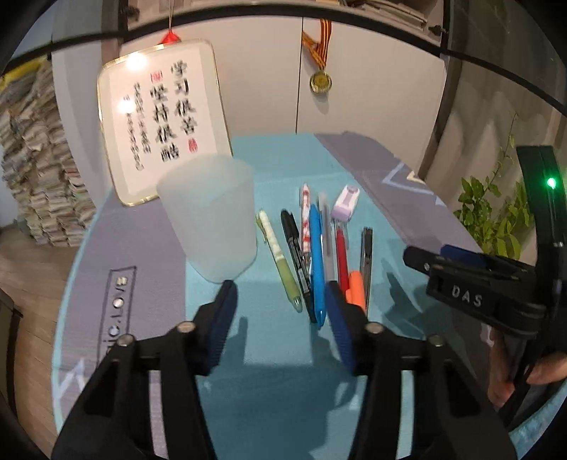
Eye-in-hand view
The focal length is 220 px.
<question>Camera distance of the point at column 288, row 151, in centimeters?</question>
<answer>38.5 centimeters</answer>
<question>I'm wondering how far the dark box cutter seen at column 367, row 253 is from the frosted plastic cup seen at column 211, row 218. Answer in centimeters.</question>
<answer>16.1 centimeters</answer>
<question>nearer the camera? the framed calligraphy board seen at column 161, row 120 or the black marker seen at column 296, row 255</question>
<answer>the black marker</answer>
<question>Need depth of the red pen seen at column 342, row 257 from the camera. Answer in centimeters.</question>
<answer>21.6 centimeters</answer>
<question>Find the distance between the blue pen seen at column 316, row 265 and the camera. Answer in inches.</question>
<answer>7.6 inches</answer>
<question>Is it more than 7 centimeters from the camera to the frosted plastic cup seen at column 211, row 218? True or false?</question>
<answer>true</answer>
